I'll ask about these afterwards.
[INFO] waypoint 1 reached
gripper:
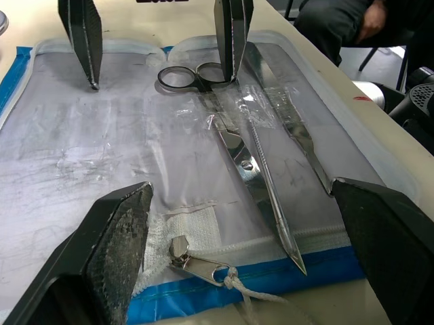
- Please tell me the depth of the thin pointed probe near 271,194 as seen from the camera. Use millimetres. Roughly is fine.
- That's 106 mm.
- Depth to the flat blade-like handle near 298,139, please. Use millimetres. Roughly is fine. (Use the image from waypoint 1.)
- It's about 126 mm away.
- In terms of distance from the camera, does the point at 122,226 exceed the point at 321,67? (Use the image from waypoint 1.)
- no
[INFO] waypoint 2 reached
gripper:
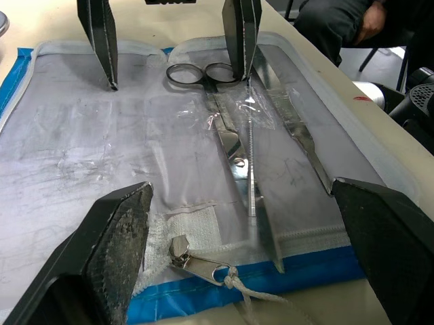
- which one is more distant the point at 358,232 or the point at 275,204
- The point at 275,204, I'd say.
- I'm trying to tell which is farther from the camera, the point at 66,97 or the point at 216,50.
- It would be the point at 216,50.
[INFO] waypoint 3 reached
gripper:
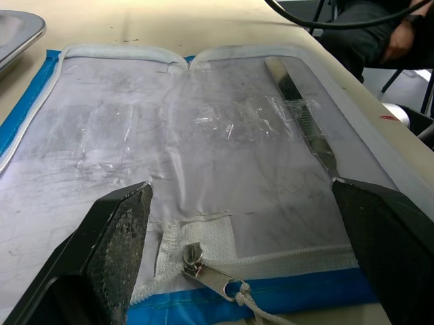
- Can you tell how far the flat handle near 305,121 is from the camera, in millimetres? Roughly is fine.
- About 138 mm.
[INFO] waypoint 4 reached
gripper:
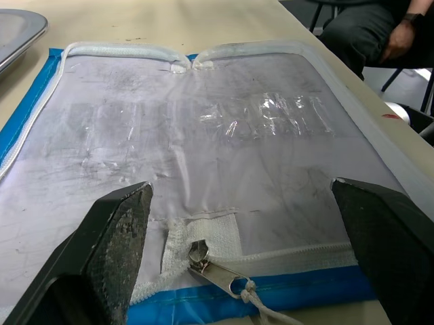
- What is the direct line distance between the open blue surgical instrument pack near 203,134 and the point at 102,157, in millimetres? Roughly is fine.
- Around 45 mm.
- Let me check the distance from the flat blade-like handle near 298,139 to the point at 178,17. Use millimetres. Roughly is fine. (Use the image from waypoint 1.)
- About 180 mm apart.
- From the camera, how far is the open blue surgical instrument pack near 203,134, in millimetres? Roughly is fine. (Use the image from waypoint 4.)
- Close to 128 mm.
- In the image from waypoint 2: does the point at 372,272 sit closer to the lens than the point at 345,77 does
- yes
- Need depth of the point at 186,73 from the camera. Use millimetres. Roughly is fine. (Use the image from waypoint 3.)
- Approximately 170 mm.
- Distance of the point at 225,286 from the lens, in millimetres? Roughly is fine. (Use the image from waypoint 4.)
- Roughly 82 mm from the viewpoint.
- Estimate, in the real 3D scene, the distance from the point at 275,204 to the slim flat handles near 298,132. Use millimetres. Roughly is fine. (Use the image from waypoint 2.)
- It's about 43 mm.
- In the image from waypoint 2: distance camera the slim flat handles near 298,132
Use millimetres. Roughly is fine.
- Somewhere near 129 mm.
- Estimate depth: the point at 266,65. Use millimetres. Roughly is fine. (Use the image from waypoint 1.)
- Maybe 170 mm.
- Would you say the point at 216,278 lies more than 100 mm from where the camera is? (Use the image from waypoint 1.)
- no
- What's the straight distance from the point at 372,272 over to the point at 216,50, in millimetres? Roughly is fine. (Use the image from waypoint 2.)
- Roughly 159 mm in a straight line.
